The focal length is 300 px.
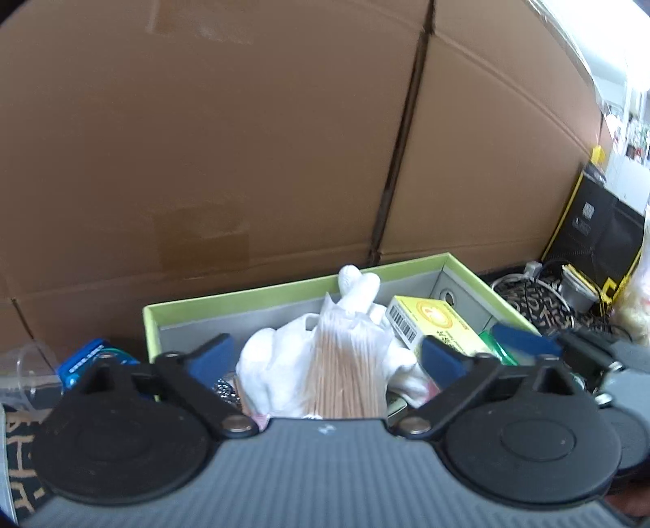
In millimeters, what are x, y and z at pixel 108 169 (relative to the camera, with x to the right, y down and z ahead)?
(-133, -57, 143)

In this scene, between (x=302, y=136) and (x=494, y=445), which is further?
(x=302, y=136)

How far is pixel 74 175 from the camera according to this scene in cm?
13.1

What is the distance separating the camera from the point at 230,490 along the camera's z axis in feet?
0.13

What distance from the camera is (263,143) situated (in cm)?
18.8

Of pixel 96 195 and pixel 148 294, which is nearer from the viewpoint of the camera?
pixel 96 195

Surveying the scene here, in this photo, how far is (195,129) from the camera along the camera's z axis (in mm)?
160

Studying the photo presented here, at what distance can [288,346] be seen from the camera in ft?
0.62

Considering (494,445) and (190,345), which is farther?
(190,345)

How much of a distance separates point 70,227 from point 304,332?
0.17 metres

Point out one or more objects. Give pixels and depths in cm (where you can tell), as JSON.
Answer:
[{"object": "white glove", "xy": [358, 288], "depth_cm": 20.2}, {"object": "yellow medicine box", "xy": [439, 329]}, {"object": "clear plastic container", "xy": [25, 366]}, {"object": "tall cardboard wall", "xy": [244, 142], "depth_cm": 18.1}, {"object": "lime-green box", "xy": [284, 289], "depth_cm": 21.4}, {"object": "blue packet", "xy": [87, 357]}]

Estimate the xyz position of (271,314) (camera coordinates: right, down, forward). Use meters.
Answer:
(-0.040, 0.038, 0.218)

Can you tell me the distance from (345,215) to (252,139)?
106 mm

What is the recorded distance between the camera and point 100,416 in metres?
0.05

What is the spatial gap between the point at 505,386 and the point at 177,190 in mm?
200

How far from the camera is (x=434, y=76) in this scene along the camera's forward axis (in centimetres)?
21.3

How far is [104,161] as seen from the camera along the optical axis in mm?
139

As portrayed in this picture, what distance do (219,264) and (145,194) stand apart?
79 millimetres
